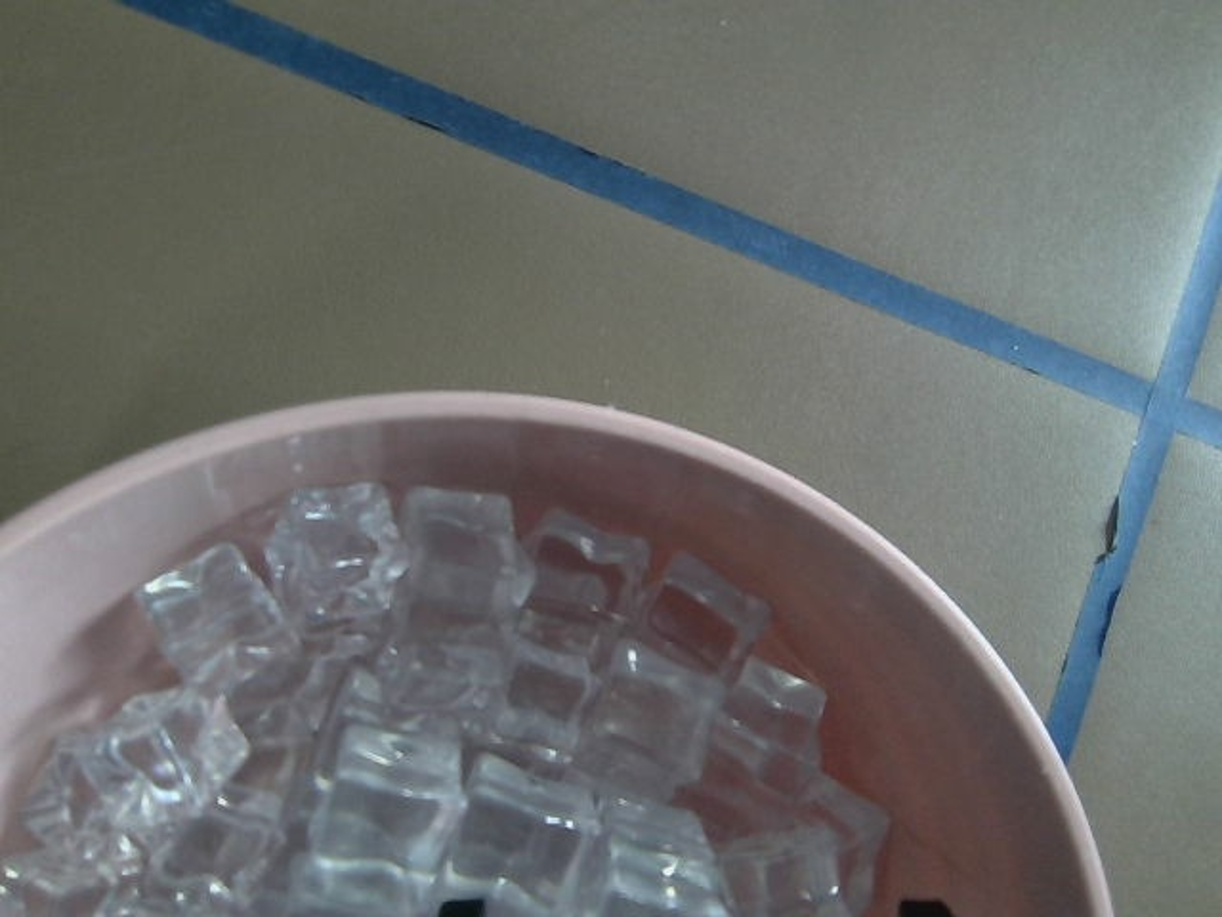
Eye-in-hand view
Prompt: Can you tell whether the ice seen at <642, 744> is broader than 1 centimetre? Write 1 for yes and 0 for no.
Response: 1

